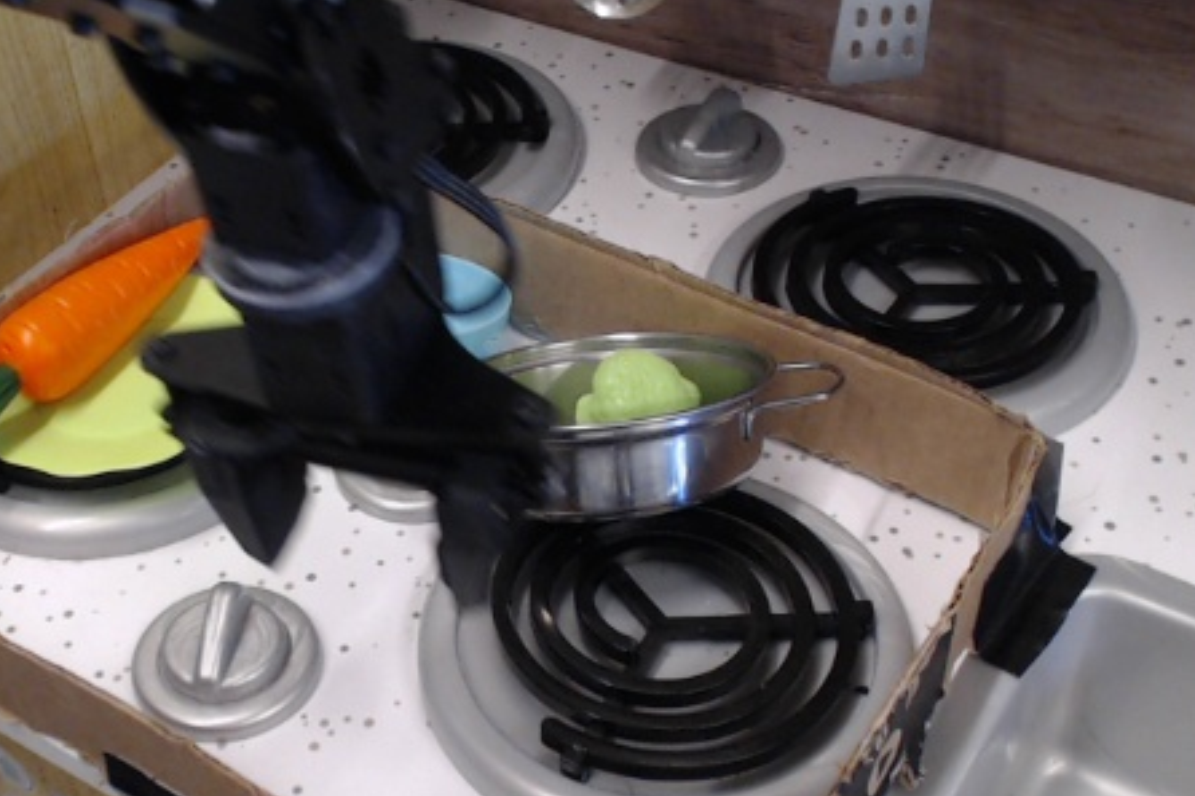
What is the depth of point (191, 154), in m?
0.315
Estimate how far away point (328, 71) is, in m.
0.286
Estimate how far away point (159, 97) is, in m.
0.313
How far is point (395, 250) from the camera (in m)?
0.351
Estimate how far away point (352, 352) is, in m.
0.344
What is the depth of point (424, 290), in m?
0.373
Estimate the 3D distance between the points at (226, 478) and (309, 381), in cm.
4.7
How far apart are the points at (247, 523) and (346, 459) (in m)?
0.037
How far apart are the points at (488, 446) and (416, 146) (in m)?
0.072
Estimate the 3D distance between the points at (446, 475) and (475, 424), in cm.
2.0
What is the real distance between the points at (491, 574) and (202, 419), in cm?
7.8
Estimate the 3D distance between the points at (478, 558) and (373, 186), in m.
0.101
